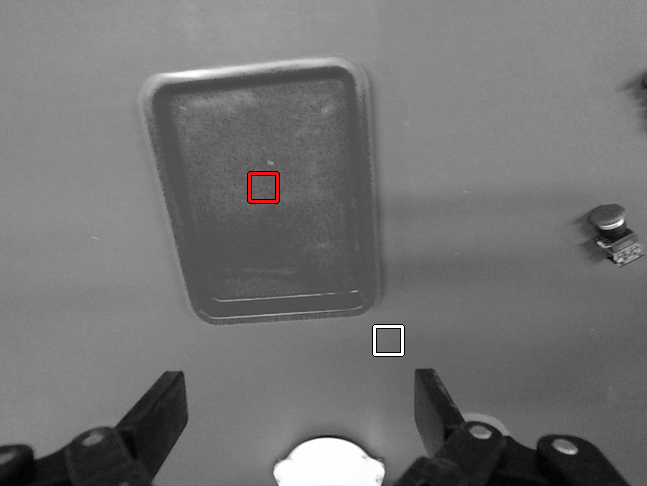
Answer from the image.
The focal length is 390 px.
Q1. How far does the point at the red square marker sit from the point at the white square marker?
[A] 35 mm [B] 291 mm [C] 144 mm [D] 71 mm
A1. [B] 291 mm

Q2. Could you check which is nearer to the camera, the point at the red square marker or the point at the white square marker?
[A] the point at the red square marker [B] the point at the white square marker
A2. [A] the point at the red square marker

